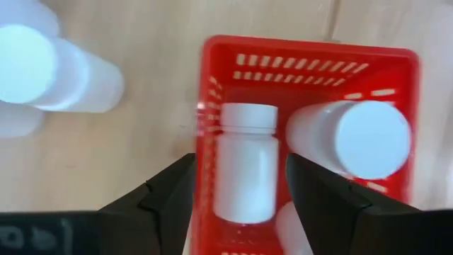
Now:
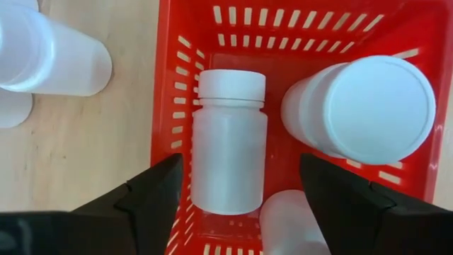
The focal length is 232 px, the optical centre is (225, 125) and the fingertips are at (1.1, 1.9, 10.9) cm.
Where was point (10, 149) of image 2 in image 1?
[15, 157]
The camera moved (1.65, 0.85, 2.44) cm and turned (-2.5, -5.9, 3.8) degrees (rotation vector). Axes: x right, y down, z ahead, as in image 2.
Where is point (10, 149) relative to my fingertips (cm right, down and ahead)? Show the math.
Same point in image 1: (15, 157)
Lens distortion: small
Without the rotation = (15, 157) rotated by (2.5, 5.9, -3.8) degrees = (58, 156)
Disparity in x = 58 - 10 = 48 px
Pixels from centre = 58 - 225 = -167 px
Depth = (focal length × move right - pixels from centre × move ahead) / disparity = (232 × 1.65 - (-167) × 2.44) / 48 = (382.8 - (-407.48)) / 48 = 790.28 / 48 = 16.5 cm
Right of the camera ≈ -15.5 cm
Down from the camera ≈ 1.8 cm
From the fingertips = (right, down, depth) - fingertips = (-15.5, 1.8, 16.5) - (1.1, 1.9, 10.9) = (-16.6, -0.1, 5.6) cm
Would the fingertips close on that exact spot? no
